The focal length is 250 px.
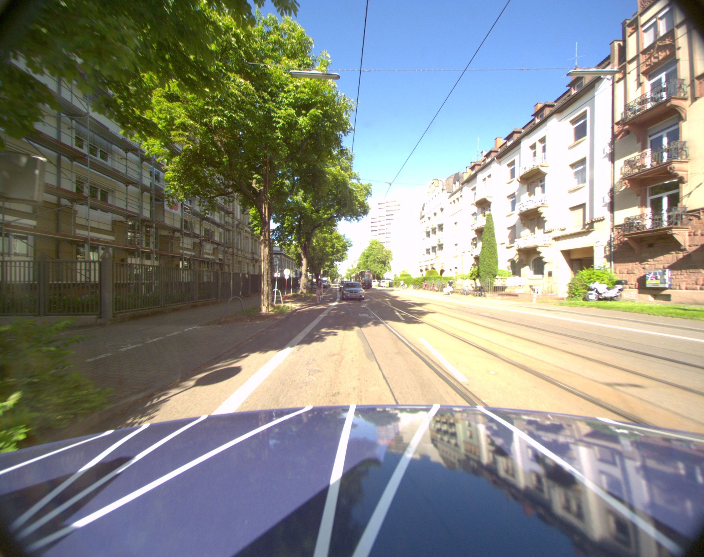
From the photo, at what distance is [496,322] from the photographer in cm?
967

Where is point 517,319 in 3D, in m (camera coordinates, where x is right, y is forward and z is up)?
(6.85, 10.30, -1.61)

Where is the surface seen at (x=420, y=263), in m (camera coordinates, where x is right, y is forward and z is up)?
(13.67, 50.38, 3.61)

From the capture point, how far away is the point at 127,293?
8710 mm

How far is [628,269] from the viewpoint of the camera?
16.0 metres

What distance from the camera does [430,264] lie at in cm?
4486

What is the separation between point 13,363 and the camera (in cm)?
261

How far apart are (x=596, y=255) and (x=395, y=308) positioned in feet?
51.4

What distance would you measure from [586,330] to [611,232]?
553 inches

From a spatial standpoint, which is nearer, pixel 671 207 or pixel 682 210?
pixel 682 210

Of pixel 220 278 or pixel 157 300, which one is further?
pixel 220 278

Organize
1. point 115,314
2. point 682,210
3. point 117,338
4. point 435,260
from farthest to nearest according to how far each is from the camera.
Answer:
point 435,260, point 682,210, point 115,314, point 117,338

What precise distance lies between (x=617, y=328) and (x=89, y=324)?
1762cm

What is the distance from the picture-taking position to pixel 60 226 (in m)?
11.8

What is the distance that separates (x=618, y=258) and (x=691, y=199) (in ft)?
14.5

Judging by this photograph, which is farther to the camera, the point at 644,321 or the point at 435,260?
the point at 435,260

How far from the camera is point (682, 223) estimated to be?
1335cm

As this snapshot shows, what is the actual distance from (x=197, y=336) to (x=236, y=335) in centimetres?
107

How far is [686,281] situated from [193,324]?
2413 centimetres

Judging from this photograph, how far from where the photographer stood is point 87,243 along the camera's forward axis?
1195cm

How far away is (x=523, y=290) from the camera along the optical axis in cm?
2431

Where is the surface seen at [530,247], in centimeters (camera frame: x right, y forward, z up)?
(1595, 2232, 303)

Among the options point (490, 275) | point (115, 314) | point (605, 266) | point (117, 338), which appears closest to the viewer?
point (117, 338)
